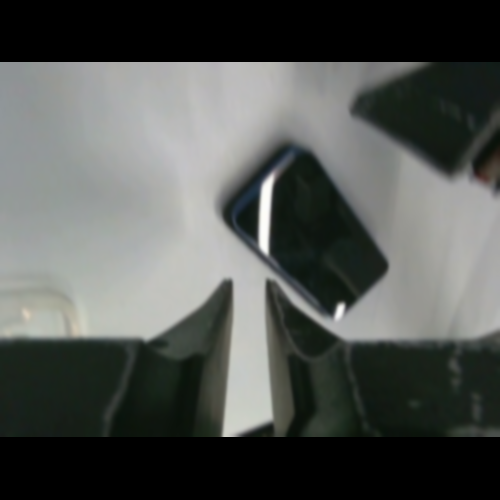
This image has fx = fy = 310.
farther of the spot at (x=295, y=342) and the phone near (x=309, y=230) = phone near (x=309, y=230)
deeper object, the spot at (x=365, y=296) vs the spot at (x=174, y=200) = spot at (x=365, y=296)
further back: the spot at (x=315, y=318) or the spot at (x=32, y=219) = spot at (x=315, y=318)
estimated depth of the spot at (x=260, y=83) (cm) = 18.5
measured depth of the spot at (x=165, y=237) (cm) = 19.8
